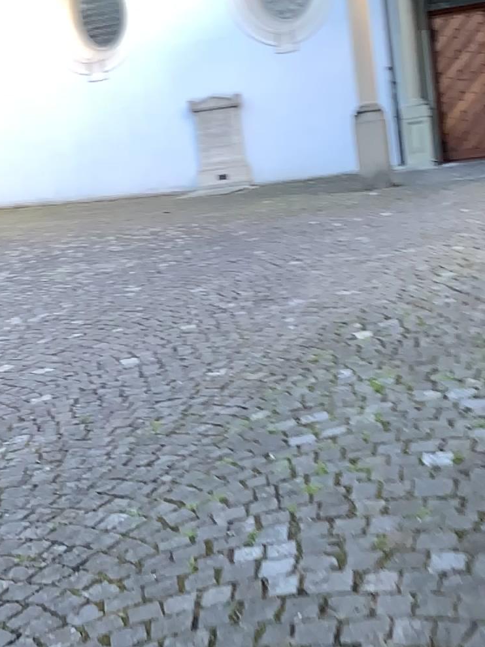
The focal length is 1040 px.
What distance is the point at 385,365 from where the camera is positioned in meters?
4.49

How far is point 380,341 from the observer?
4934 millimetres

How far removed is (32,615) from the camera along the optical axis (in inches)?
109

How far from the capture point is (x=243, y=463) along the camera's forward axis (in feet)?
11.8

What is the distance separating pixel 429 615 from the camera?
2369 millimetres

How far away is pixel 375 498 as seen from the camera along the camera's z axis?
3081mm

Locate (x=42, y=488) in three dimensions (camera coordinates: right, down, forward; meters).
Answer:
(-0.70, 0.58, 3.74)

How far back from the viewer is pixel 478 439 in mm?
3413

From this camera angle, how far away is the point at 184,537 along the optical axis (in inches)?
121

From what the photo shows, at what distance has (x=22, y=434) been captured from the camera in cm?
448
